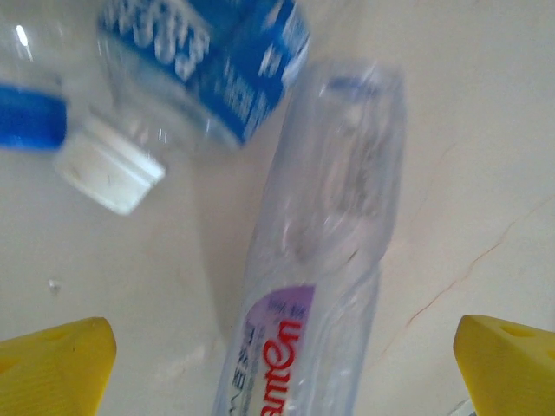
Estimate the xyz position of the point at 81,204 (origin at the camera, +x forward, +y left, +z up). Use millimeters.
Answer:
(141, 82, 1)

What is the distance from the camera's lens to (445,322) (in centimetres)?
19.2

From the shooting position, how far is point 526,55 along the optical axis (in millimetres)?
203

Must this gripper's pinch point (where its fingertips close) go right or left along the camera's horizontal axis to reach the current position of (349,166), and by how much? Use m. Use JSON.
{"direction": "right", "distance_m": 0.034}

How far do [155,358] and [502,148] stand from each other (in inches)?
8.62

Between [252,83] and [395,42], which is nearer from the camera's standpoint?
[252,83]

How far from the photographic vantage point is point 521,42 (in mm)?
202

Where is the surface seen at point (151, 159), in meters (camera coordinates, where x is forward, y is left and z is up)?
(0.113, 0.042, 0.016)

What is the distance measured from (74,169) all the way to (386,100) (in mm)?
147

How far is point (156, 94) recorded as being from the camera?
11.2 centimetres

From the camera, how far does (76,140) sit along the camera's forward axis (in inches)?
4.20

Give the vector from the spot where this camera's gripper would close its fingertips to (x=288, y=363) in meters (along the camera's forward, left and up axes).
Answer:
(0.025, -0.002, -0.020)

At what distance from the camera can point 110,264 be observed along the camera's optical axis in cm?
14.5

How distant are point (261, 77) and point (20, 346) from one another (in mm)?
95

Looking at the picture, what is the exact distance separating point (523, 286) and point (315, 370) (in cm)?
15.7

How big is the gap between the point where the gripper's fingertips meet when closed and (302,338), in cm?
3.1

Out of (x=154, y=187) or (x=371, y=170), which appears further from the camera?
(x=371, y=170)

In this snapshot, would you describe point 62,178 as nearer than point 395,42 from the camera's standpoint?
Yes

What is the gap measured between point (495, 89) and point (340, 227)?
0.130 meters

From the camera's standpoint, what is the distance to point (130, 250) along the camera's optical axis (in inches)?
5.78

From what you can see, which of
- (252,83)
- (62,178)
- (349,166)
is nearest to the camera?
(252,83)

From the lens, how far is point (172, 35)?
0.308 feet

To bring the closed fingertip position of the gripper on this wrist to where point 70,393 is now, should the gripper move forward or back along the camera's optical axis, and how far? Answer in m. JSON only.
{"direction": "back", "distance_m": 0.017}

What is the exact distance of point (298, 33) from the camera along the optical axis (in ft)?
0.360

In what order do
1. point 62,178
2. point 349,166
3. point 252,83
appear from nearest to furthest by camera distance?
point 252,83 → point 62,178 → point 349,166

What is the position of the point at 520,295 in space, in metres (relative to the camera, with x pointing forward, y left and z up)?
(0.206, -0.148, -0.054)
